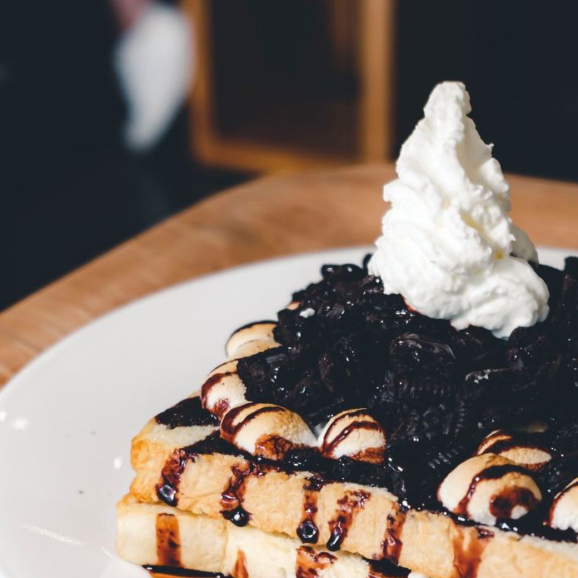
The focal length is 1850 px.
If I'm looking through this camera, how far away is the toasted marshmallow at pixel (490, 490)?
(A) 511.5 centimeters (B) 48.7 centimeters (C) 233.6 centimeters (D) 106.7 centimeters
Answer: (B)
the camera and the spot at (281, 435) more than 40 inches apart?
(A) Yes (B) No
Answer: (B)
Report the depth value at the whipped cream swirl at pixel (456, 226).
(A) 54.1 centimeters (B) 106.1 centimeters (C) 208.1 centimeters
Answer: (A)
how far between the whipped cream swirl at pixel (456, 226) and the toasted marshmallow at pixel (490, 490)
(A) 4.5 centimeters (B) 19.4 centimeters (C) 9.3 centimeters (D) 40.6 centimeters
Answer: (C)
